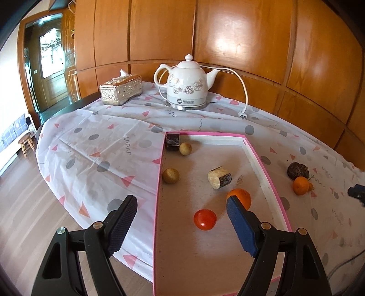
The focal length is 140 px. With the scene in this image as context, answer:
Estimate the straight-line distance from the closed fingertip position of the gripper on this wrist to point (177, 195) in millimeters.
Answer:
86

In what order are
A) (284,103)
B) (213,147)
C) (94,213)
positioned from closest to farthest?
1. (94,213)
2. (213,147)
3. (284,103)

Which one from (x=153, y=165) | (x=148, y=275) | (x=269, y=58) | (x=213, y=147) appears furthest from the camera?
(x=269, y=58)

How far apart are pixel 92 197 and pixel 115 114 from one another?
32.5cm

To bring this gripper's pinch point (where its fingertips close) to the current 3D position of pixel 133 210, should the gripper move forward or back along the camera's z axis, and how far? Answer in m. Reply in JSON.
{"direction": "back", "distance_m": 0.028}

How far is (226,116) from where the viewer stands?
0.391 m

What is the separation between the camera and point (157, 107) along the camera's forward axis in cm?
46.9

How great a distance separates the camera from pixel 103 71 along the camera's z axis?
2.306 feet

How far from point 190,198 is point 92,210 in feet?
0.546

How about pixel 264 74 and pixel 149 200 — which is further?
pixel 264 74

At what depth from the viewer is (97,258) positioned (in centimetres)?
4.3

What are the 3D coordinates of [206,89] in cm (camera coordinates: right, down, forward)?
(8.5, -23.8, 43.6)

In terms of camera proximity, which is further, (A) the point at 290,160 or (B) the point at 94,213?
(A) the point at 290,160

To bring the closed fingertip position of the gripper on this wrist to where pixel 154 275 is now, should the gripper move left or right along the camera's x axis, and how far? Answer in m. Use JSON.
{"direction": "left", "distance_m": 0.027}

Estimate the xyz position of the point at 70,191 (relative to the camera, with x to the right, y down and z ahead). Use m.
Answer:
(-0.225, 0.067, 0.213)

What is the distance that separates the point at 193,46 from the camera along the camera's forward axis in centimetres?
44.0

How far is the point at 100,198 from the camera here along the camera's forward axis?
0.656ft

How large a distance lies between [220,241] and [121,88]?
22.49 inches

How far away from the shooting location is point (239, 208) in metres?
0.091

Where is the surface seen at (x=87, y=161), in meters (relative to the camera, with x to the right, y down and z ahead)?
(-0.206, 0.007, 0.257)

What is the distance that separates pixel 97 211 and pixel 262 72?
63.4 cm

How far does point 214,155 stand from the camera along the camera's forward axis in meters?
0.289

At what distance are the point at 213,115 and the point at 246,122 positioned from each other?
0.107 meters

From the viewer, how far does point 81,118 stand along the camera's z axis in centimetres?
42.2

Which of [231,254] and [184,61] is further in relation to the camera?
[184,61]

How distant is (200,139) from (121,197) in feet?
0.672

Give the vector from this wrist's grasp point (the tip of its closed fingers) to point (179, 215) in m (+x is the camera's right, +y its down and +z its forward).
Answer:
(-0.002, 0.046, 0.059)
